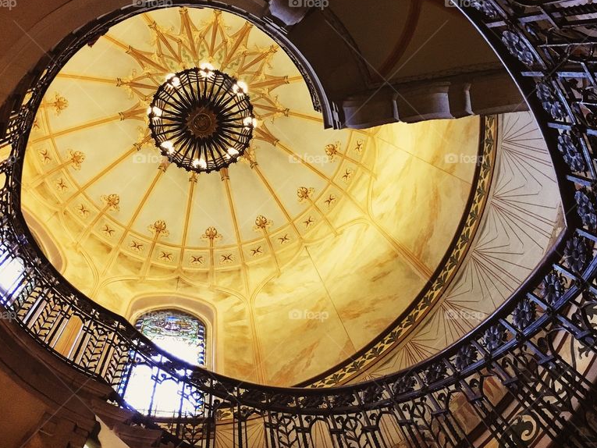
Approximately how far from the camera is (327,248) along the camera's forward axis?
14156 millimetres

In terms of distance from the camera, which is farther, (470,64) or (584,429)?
(470,64)

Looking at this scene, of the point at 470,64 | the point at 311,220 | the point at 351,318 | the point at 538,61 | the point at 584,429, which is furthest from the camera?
the point at 311,220

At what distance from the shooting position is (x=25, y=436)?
16.0ft

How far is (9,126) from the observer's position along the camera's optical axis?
5.84 metres

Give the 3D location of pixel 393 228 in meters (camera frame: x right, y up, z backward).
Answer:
(2.34, -0.10, -12.79)

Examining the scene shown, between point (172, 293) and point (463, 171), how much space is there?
26.0ft

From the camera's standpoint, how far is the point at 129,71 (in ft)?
47.4

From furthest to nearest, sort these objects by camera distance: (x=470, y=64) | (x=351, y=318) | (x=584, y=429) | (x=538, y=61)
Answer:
1. (x=351, y=318)
2. (x=470, y=64)
3. (x=584, y=429)
4. (x=538, y=61)

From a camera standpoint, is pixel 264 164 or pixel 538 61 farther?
pixel 264 164

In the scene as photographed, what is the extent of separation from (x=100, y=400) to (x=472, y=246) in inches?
304

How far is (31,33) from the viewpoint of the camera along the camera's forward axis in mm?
4790

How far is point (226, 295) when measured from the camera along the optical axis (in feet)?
46.1

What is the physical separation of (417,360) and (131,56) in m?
10.9

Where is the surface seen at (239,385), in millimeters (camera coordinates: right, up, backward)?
(-763, -2076, -6738)

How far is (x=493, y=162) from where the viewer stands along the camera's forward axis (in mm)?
10387

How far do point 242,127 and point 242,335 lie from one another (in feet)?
17.4

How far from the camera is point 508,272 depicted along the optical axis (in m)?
9.70

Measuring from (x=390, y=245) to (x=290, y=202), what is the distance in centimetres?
379

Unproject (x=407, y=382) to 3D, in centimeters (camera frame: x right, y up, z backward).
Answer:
(126, -183, -608)

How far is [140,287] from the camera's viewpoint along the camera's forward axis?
13.6 metres

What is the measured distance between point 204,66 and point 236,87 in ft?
3.37

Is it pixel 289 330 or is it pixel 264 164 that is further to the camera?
pixel 264 164
